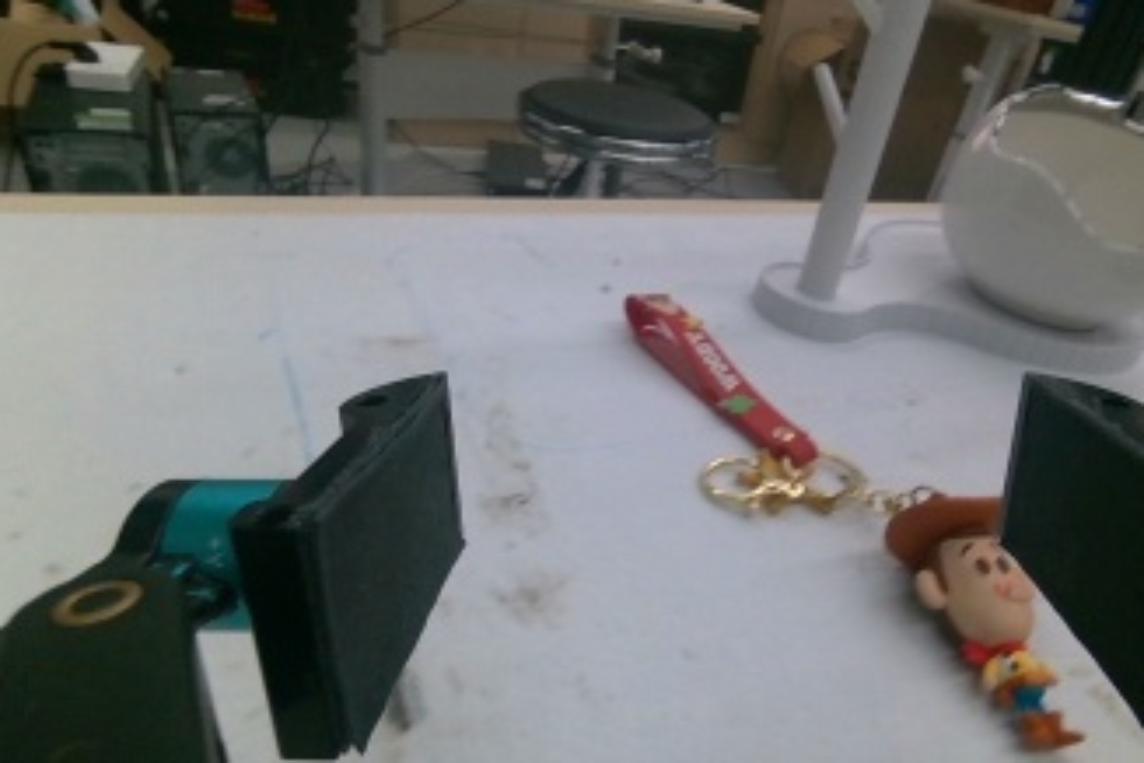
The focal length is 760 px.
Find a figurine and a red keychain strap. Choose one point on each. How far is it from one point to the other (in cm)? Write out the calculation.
Figurine: at (977, 586), depth ≈ 20.6 cm
Red keychain strap: at (673, 334), depth ≈ 31.1 cm
Offset across the image ≈ 11.4 cm
Depth offset = 31.1 - 20.6 = 10.5 cm
Total distance = sqrt(offset across the image^2 + depth offset^2) = sqrt(11.4^2 + 10.5^2) = 15.5 cm
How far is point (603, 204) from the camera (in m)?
0.465
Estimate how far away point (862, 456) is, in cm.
28.8
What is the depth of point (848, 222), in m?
0.355
